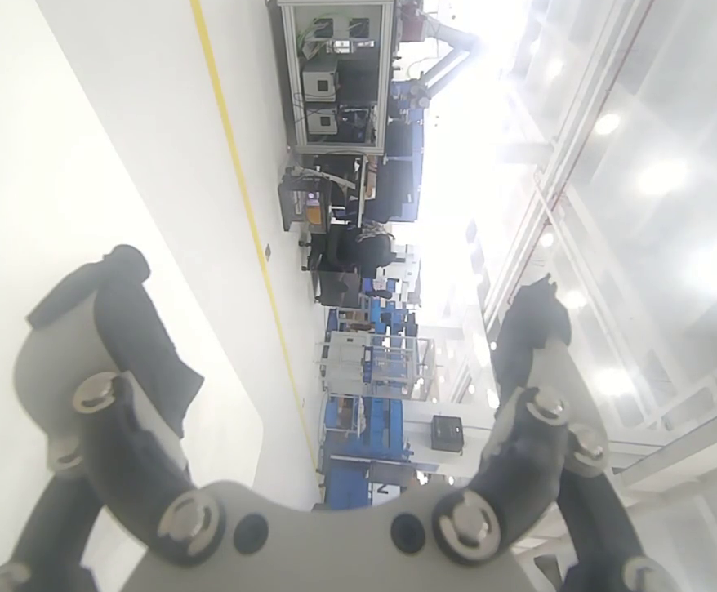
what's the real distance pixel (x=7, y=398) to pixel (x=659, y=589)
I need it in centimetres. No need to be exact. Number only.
38
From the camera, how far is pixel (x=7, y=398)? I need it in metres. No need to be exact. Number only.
0.27
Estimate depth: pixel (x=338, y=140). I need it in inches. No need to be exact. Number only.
131
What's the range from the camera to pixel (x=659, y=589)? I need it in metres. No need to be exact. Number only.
0.07
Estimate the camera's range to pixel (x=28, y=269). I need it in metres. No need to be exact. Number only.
0.28
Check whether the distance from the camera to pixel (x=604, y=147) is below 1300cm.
Yes.
